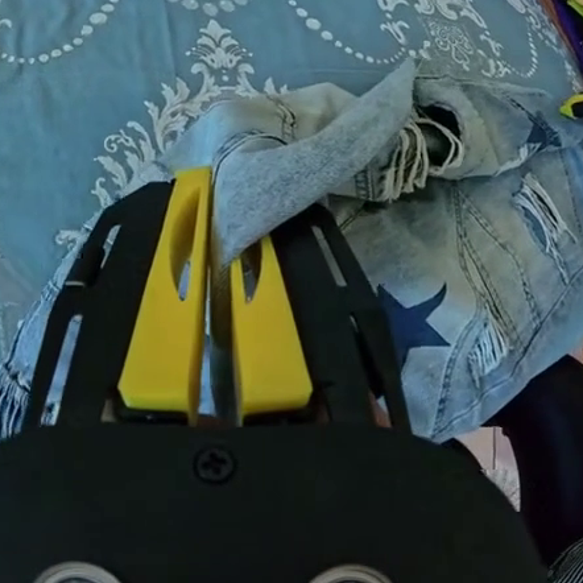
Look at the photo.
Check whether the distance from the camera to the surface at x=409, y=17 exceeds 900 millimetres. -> no
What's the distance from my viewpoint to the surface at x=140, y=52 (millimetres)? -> about 359 millimetres
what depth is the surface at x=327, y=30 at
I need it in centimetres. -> about 45 centimetres
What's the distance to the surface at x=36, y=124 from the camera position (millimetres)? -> about 316 millimetres
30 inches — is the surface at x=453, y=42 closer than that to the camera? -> yes
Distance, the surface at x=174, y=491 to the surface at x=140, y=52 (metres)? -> about 0.47 metres
